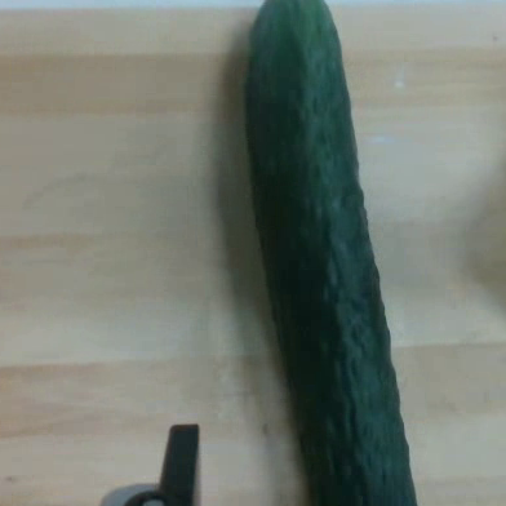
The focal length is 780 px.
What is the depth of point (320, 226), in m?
0.256
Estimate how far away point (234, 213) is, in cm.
29.5
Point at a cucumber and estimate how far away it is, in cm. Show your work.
Pixel: (311, 220)
Edges: (272, 299), (379, 280)
Apparent size = sqrt((379 - 272)^2 + (299 - 280)^2) = 109 px
Actual size ≈ 3.7 cm
Distance from the camera = focal length * actual size / apparent size = 780 * 3.7 / 109 = 26.5 cm
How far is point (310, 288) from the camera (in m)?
0.256
